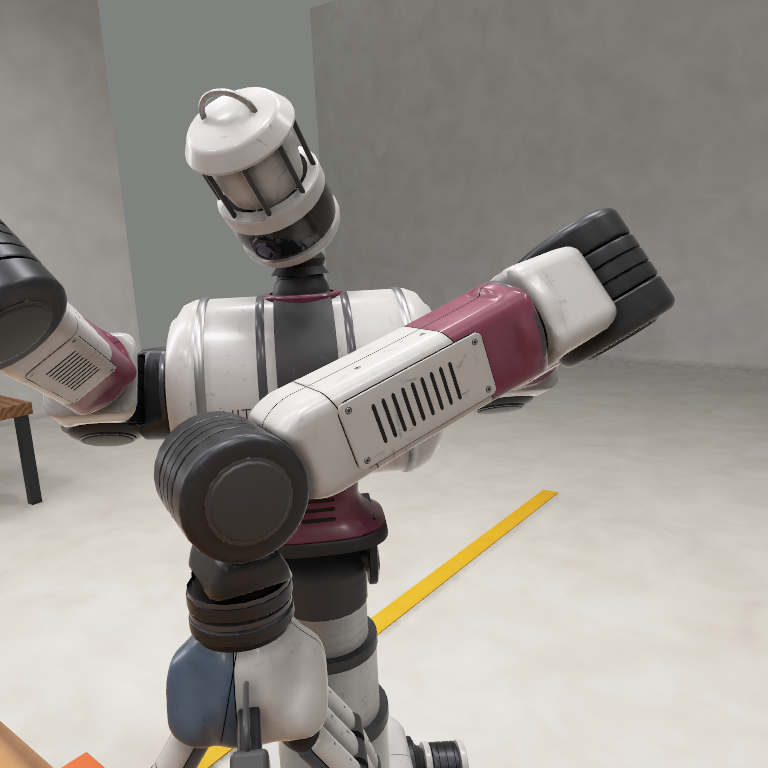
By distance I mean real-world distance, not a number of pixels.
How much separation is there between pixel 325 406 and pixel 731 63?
7.547 metres

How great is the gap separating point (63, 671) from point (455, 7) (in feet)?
26.675

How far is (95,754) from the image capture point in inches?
76.53

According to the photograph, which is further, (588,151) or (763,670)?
(588,151)

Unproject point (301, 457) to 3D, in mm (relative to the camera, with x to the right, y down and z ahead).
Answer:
(-44, 40, 358)

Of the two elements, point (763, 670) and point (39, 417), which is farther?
point (39, 417)

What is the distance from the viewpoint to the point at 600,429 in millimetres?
4943

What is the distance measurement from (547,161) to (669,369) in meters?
2.739

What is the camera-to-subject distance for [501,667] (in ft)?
7.381

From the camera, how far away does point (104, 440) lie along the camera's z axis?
77.9cm

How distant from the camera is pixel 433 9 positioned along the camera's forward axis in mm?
8136

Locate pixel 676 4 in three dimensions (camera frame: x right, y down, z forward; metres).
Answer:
(2.890, -3.749, 6.551)

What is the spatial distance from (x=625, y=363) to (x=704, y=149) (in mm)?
2311

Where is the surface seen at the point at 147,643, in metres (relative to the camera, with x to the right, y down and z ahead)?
(-0.888, 0.974, 2.489)

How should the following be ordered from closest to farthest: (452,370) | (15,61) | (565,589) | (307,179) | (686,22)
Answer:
(452,370), (307,179), (565,589), (15,61), (686,22)

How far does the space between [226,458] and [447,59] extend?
8.837 metres

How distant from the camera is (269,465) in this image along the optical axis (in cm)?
34.0

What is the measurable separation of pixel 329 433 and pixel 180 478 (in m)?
0.081

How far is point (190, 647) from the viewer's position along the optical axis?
377mm

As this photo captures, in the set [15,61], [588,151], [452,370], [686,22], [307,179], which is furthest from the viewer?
[588,151]

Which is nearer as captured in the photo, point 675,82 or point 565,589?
point 565,589

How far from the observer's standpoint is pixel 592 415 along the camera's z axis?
5337mm

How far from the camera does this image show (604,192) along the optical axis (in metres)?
7.315
